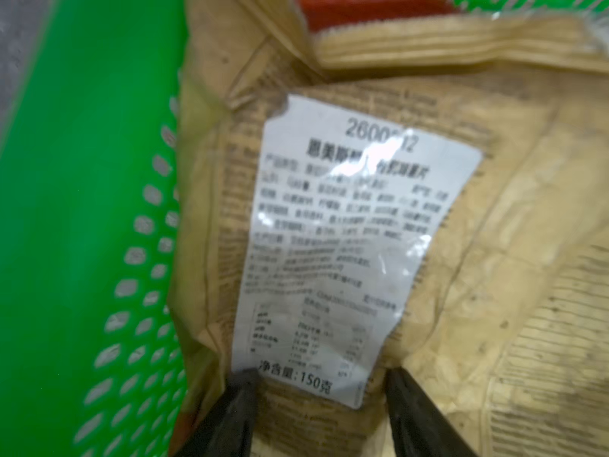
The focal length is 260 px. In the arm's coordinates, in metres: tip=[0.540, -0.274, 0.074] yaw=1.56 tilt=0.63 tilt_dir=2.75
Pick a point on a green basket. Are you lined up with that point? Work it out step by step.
Green basket: at (98, 172)
Going straight down, the gripper lands at: (322, 377)
Error right in the image ~ -0.060 m
Error up in the image ~ 0.058 m
Image right, in the arm's axes = (cos(yaw), sin(yaw)) = (cos(1.56), sin(1.56)) = (0.011, 1.000)
Image up, in the arm's axes = (-sin(yaw), cos(yaw)) = (-1.000, 0.011)
Move = error right * image right + error up * image up = -0.060 * (0.011, 1.000) + 0.058 * (-1.000, 0.011) = (-0.059, -0.059) m
Target = tip + move = (0.540, -0.274) + (-0.059, -0.059) = (0.481, -0.333) m
Length of the move = sqrt((-0.059)**2 + (-0.059)**2) = 0.083 m
Lined up (within 0.02 m)? 0.083 >= 0.02, so no
